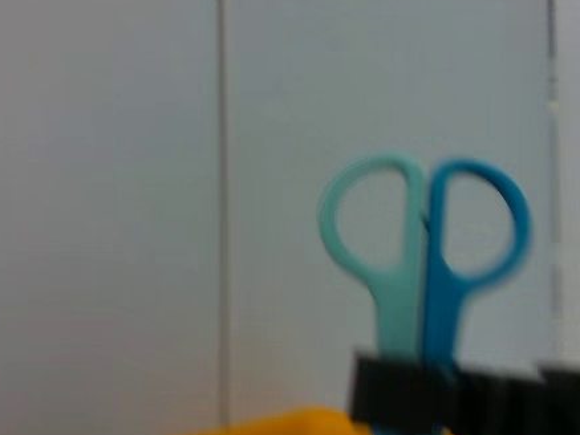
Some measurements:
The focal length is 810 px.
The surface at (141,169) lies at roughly 461 millimetres from the camera.
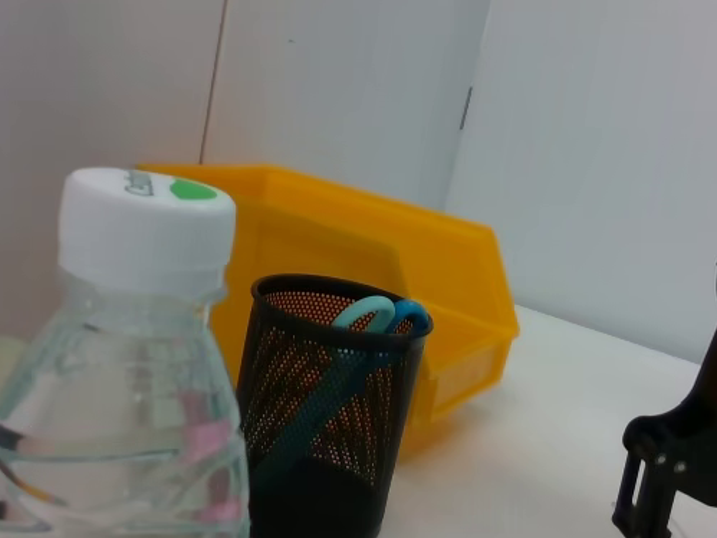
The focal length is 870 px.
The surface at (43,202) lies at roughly 486 millimetres from the camera.
